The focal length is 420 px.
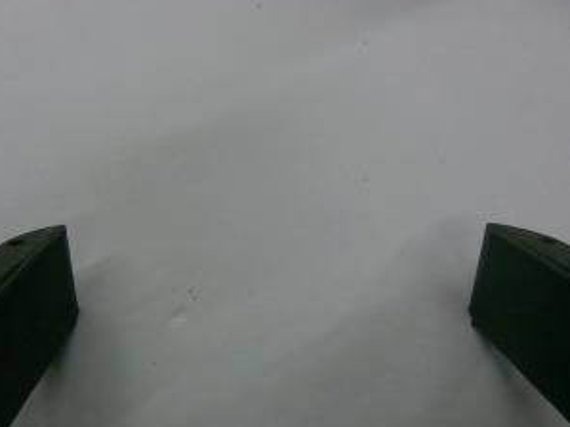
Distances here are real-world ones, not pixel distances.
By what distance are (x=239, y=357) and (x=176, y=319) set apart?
1.7 centimetres

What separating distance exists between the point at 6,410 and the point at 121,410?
0.101ft

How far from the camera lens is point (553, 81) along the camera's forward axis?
143mm

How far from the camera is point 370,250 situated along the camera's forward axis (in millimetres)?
110

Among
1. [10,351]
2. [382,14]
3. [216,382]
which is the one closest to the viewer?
[10,351]

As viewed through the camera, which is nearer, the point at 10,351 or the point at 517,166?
the point at 10,351

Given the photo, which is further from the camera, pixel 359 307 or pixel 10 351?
pixel 359 307

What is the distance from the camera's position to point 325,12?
0.149m

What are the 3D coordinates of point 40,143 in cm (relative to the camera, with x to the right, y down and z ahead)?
(-7.1, -2.0, 11.3)

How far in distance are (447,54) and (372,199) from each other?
65 millimetres

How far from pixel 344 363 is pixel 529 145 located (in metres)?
0.087

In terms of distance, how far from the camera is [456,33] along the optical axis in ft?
0.491

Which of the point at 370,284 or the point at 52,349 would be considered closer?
the point at 52,349

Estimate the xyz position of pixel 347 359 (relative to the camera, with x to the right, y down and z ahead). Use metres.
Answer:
(0.014, 0.033, 0.097)

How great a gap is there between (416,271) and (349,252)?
0.67 inches

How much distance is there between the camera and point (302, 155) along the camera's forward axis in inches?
4.75

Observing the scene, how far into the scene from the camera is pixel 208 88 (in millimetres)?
128

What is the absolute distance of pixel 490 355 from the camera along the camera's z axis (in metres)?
0.101

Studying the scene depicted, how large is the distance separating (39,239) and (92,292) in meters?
0.029

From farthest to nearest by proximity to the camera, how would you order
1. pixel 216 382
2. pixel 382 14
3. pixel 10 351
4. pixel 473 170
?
pixel 382 14, pixel 473 170, pixel 216 382, pixel 10 351

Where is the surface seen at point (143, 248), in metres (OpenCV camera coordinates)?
(-0.036, 0.009, 0.103)

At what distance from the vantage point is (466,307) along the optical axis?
0.106 m

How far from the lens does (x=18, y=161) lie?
0.360ft
